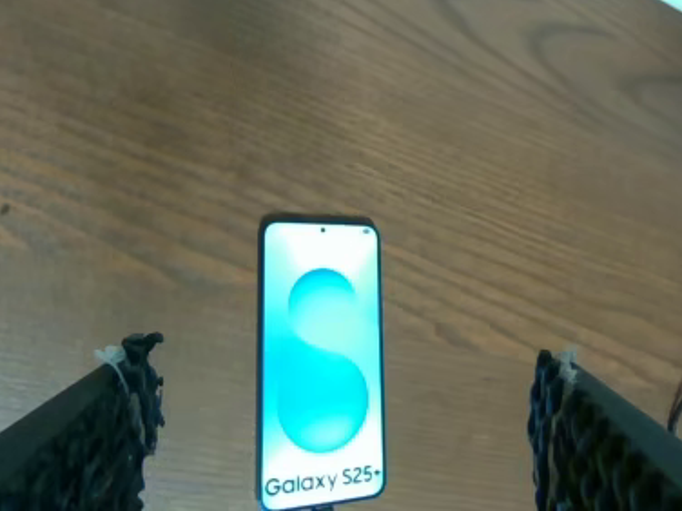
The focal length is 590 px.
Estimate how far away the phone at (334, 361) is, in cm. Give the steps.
Actual size ≈ 7.4 cm
Edge pixels: (258, 361), (381, 361)
Apparent size = 381 - 258 = 123 px
Distance from the camera = focal length × actual size / apparent size = 590 × 7.4 / 123 = 35.5 cm
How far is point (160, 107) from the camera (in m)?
0.331
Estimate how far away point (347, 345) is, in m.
0.343
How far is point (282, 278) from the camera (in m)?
0.335
